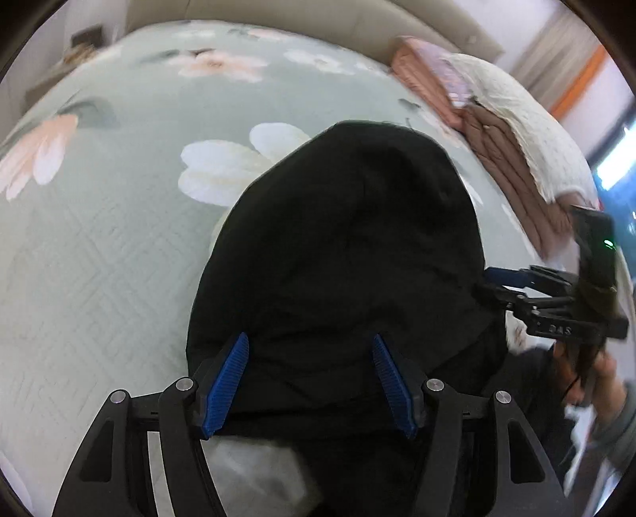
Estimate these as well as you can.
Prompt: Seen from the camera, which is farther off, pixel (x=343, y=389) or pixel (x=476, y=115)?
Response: Pixel (x=476, y=115)

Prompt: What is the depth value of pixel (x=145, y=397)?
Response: 63 millimetres

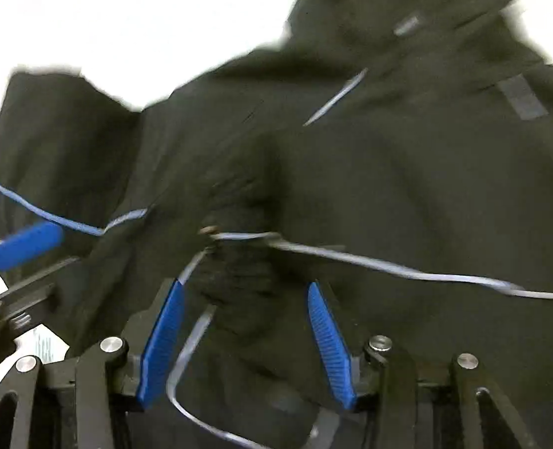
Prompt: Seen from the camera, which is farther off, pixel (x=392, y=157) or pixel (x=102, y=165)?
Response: Pixel (x=102, y=165)

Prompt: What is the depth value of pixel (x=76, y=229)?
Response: 217 millimetres

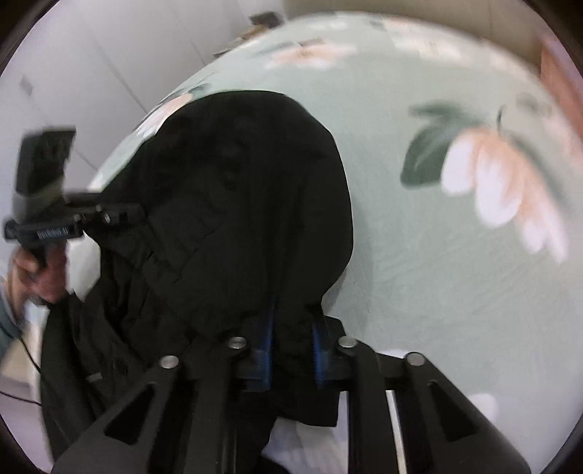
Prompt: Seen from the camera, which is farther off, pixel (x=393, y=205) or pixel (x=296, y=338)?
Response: Pixel (x=393, y=205)

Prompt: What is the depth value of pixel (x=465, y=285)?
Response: 117 millimetres

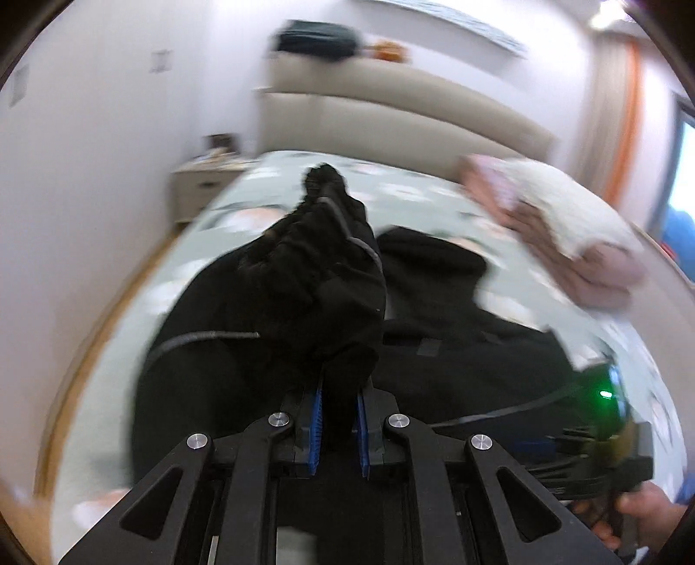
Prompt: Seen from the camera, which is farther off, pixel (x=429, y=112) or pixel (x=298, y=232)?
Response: Pixel (x=429, y=112)

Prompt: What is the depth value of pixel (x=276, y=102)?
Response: 1088 millimetres

